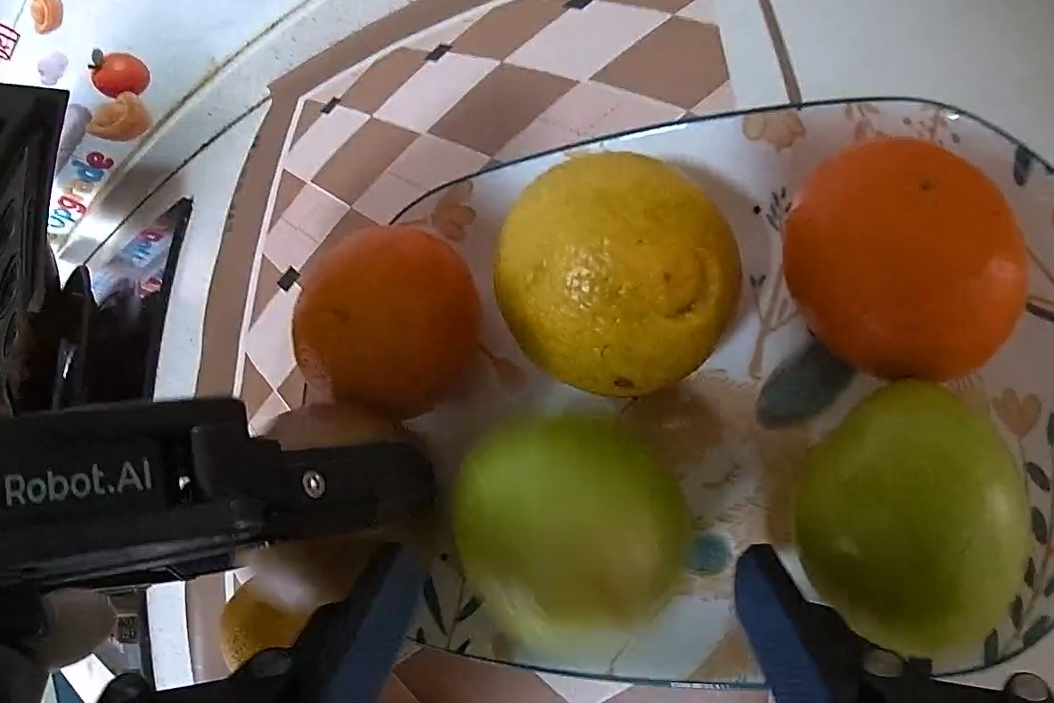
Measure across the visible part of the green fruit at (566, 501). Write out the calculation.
Real size ≈ 5.0 cm
Edges: (539, 416), (607, 631)
Size in pixels = sqrt((607 - 539)^2 + (631 - 416)^2) = 225 px
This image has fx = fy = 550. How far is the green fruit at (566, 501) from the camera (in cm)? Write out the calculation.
Distance = focal length * real size / size in pixels = 550 * 5.0 / 225 = 12.2 cm
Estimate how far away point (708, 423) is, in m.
0.155
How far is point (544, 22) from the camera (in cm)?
22.1
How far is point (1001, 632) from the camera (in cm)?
9.7
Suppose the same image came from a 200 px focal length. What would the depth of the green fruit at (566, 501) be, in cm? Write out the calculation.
Distance = focal length * real size / size in pixels = 200 * 5.0 / 225 = 4.4 cm
